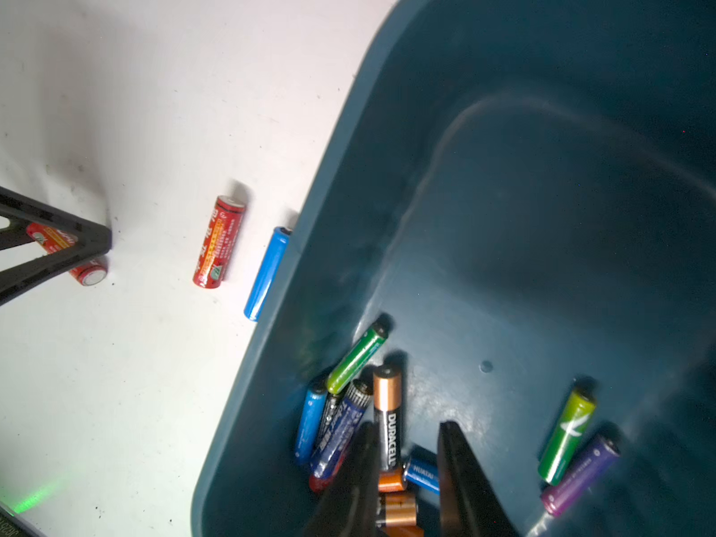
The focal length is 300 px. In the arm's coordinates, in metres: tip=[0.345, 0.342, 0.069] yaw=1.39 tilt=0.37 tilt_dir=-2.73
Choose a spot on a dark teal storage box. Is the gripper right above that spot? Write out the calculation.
Dark teal storage box: pixel (569, 200)
Going straight down, the gripper lands at: (427, 356)
Gap right in the image: about 0.059 m
Gap up in the image: about 0.071 m
Image right, in the arm's axes = (cos(yaw), sin(yaw)) = (cos(1.39), sin(1.39)) = (0.180, 0.984)
Image up, in the arm's axes = (-sin(yaw), cos(yaw)) = (-0.984, 0.180)
Move = gap right * image right + gap up * image up = 0.059 * (0.180, 0.984) + 0.071 * (-0.984, 0.180) = (-0.059, 0.071) m
Target = tip + move = (0.345, 0.342) + (-0.059, 0.071) = (0.286, 0.413) m
Distance to move = sqrt((-0.059)^2 + 0.071^2) = 0.092 m
Lined up (within 0.02 m)? 0.092 >= 0.02, so no
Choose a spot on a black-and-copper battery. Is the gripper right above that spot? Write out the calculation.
Black-and-copper battery: pixel (387, 373)
Going straight down, the gripper lands at: (427, 356)
Gap right in the image: about -0.018 m
Gap up in the image: about -0.007 m
Image right, in the arm's axes = (cos(yaw), sin(yaw)) = (cos(1.39), sin(1.39)) = (0.180, 0.984)
Image up, in the arm's axes = (-sin(yaw), cos(yaw)) = (-0.984, 0.180)
Move = gap right * image right + gap up * image up = -0.018 * (0.180, 0.984) + (-0.007) * (-0.984, 0.180) = (0.004, -0.019) m
Target = tip + move = (0.345, 0.342) + (0.004, -0.019) = (0.349, 0.323) m
Distance to move = sqrt(0.004^2 + (-0.019)^2) = 0.019 m
Lined up (within 0.02 m)? 0.019 < 0.02, so yes
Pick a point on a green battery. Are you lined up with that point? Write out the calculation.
Green battery: pixel (581, 405)
Going straight down, the gripper lands at: (427, 356)
Gap right in the image: about 0.069 m
Gap up in the image: about -0.012 m
Image right, in the arm's axes = (cos(yaw), sin(yaw)) = (cos(1.39), sin(1.39)) = (0.180, 0.984)
Image up, in the arm's axes = (-sin(yaw), cos(yaw)) = (-0.984, 0.180)
Move = gap right * image right + gap up * image up = 0.069 * (0.180, 0.984) + (-0.012) * (-0.984, 0.180) = (0.024, 0.066) m
Target = tip + move = (0.345, 0.342) + (0.024, 0.066) = (0.369, 0.408) m
Distance to move = sqrt(0.024^2 + 0.066^2) = 0.070 m
Lined up (within 0.02 m)? 0.070 >= 0.02, so no
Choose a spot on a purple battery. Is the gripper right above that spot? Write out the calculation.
Purple battery: pixel (599, 455)
Going straight down, the gripper lands at: (427, 356)
Gap right in the image: about 0.079 m
Gap up in the image: about -0.033 m
Image right, in the arm's axes = (cos(yaw), sin(yaw)) = (cos(1.39), sin(1.39)) = (0.180, 0.984)
Image up, in the arm's axes = (-sin(yaw), cos(yaw)) = (-0.984, 0.180)
Move = gap right * image right + gap up * image up = 0.079 * (0.180, 0.984) + (-0.033) * (-0.984, 0.180) = (0.047, 0.072) m
Target = tip + move = (0.345, 0.342) + (0.047, 0.072) = (0.392, 0.414) m
Distance to move = sqrt(0.047^2 + 0.072^2) = 0.086 m
Lined up (within 0.02 m)? 0.086 >= 0.02, so no
